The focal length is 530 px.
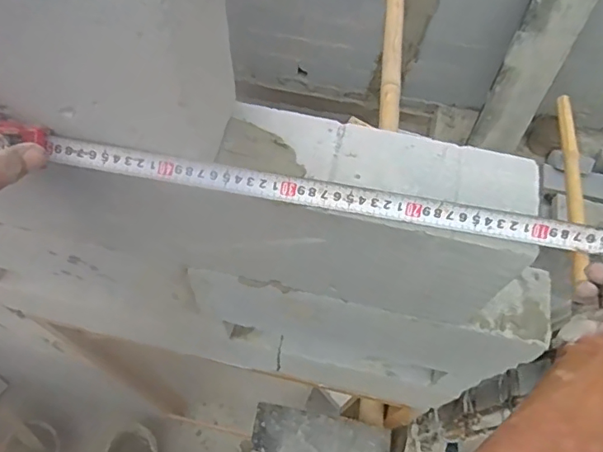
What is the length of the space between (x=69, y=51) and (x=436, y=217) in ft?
0.95

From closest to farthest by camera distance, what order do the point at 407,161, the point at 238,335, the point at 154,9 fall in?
1. the point at 154,9
2. the point at 407,161
3. the point at 238,335

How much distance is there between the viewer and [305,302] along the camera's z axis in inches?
25.63

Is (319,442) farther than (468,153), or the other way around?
(319,442)

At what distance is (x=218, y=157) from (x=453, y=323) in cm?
34.5

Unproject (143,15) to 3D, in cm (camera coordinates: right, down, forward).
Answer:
(-8.8, -11.7, 29.1)

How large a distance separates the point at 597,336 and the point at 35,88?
43.9cm

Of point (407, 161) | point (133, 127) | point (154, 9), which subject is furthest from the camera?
point (407, 161)

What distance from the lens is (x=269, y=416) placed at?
1.20m

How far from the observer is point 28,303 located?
3.664ft

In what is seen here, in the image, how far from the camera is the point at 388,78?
5.713 feet

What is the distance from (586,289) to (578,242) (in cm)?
3.8

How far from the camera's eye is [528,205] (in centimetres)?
47.5

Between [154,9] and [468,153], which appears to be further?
[468,153]

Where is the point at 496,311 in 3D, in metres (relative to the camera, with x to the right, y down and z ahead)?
(0.230, 0.101, 0.639)

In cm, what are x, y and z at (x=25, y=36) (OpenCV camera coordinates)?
(-17.7, -12.1, 33.2)

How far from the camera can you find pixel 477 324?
2.067 feet

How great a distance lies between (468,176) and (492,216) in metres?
0.07

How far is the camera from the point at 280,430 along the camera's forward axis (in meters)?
1.19

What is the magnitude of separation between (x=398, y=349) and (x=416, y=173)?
417mm

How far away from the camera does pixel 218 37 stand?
15.58 inches

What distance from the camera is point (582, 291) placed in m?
0.43

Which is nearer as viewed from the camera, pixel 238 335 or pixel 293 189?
pixel 293 189
